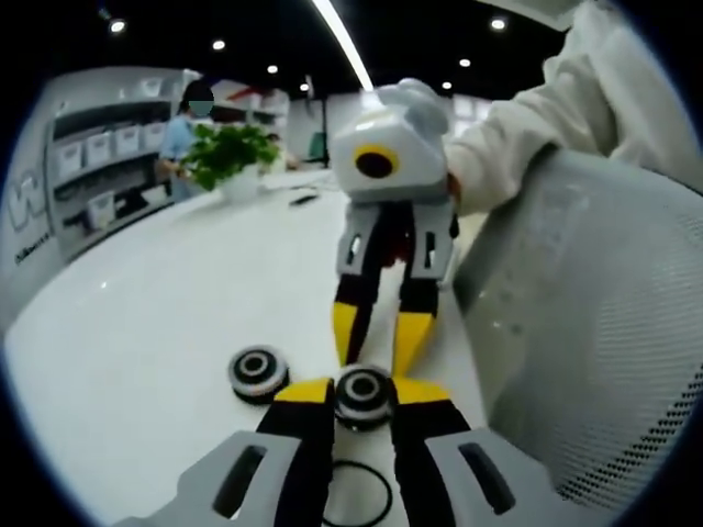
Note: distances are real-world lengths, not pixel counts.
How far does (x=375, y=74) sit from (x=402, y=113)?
523.8 cm

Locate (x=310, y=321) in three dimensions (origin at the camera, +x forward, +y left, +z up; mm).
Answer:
(204, 42, -46)

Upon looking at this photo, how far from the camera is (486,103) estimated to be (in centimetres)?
360.9

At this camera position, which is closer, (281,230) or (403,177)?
(403,177)

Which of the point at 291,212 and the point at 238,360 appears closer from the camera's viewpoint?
the point at 238,360

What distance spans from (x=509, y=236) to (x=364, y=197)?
0.537ft

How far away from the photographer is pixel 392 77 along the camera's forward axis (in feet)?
11.893

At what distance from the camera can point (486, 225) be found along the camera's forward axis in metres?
0.246

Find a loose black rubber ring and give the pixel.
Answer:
[358, 494]

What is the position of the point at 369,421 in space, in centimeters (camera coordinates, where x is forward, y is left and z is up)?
(10.7, -0.7, -8.2)

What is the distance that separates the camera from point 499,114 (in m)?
0.191

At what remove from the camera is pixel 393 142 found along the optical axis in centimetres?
11.9

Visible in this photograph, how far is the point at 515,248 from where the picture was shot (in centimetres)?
19.7

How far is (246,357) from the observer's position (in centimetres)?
13.6

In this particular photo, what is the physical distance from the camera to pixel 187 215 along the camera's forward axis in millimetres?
636

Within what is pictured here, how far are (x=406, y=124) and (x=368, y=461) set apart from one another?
0.191 meters

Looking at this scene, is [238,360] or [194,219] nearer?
[238,360]
